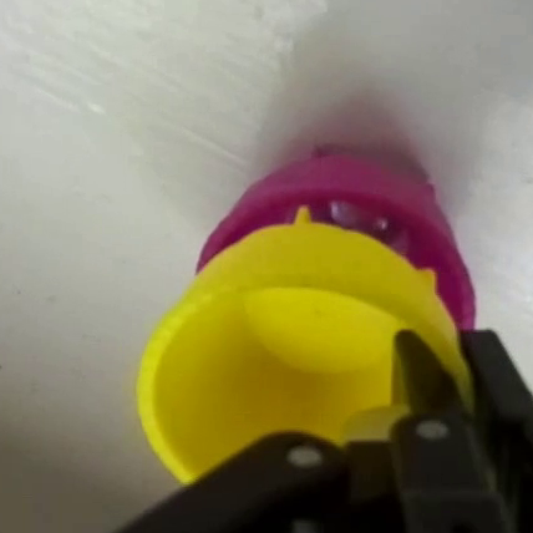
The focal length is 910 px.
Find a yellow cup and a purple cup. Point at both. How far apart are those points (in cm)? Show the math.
Yellow cup: pixel (267, 359), depth ≈ 18.8 cm
Purple cup: pixel (361, 193), depth ≈ 17.5 cm
Gap in the image plane ≈ 3.8 cm
Depth gap = 18.8 − 17.5 = 1.3 cm
Total distance = √(gap in the image plane² + depth gap²) = √(3.8² + 1.3²) = 4.0 cm
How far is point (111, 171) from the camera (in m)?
0.22
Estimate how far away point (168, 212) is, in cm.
21.9
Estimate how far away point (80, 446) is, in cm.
26.9
